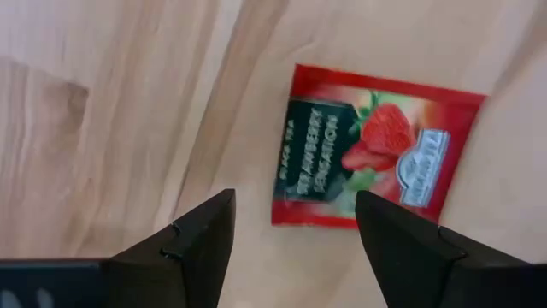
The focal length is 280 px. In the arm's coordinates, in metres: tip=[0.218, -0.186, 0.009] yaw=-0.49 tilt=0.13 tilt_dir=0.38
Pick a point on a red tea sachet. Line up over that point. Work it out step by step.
Red tea sachet: pixel (371, 150)
Going straight down, the gripper lands at: (297, 196)
Offset right in the image ≈ 0.029 m
Offset up in the image ≈ 0.020 m
Image right, in the arm's axes = (cos(yaw), sin(yaw)) = (cos(-0.49), sin(-0.49)) = (0.882, -0.471)
Image up, in the arm's axes = (-sin(yaw), cos(yaw)) = (0.471, 0.882)
Move = offset right × image right + offset up × image up = 0.029 × (0.882, -0.471) + 0.020 × (0.471, 0.882) = (0.035, 0.004) m
New position = tip + move = (0.218, -0.186) + (0.035, 0.004) = (0.253, -0.182) m
Length of the move = √(0.035² + 0.004²) = 0.035 m
Already lined up (within 0.02 m)? 0.035 ≥ 0.02, so no
